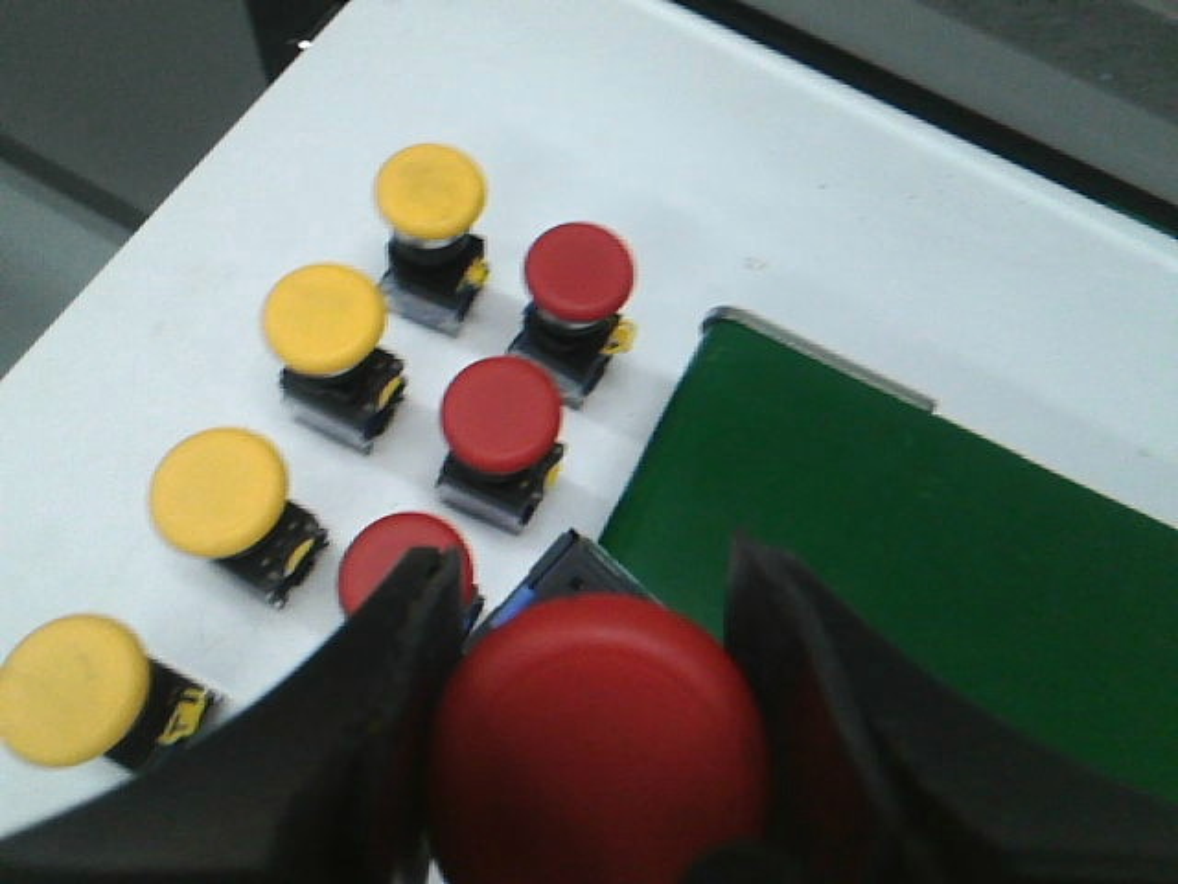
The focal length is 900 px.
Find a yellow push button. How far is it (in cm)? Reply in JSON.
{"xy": [431, 188], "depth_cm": 30.8}
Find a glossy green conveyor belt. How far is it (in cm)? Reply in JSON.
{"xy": [1020, 584], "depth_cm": 28.0}
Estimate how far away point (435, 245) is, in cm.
31.5
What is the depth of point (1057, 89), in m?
0.404
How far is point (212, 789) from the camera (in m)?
0.066
